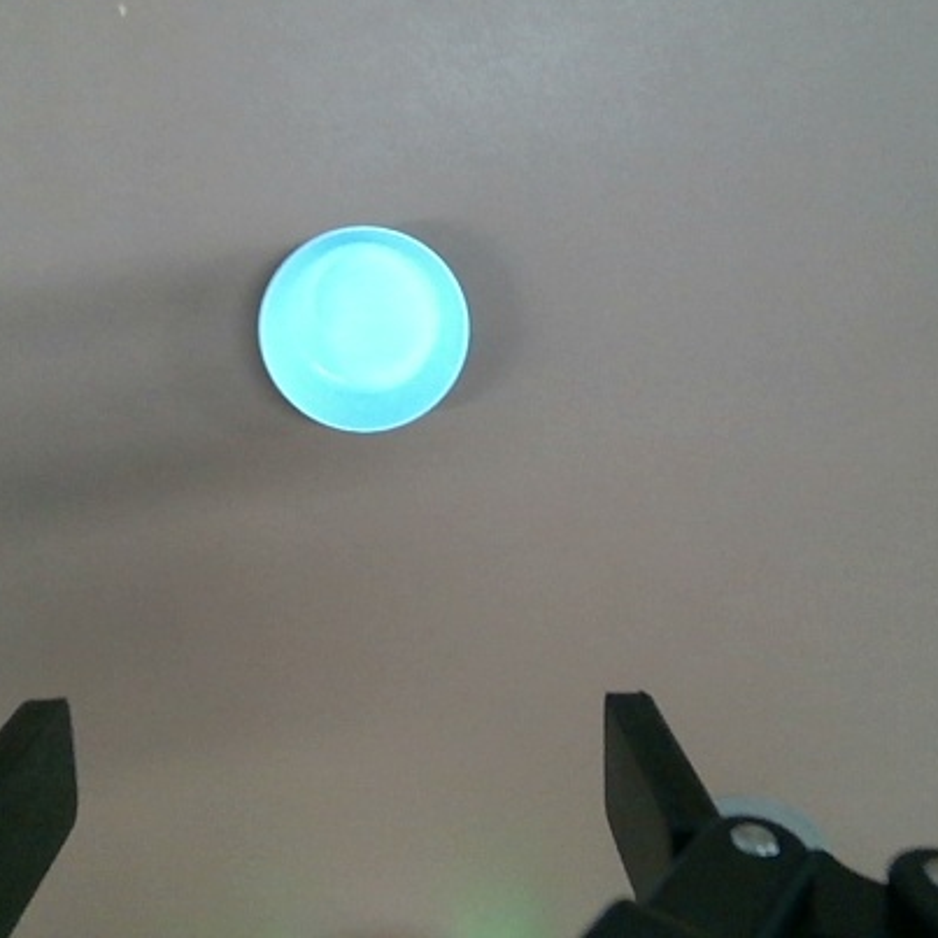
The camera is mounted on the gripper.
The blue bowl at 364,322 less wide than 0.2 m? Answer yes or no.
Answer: yes
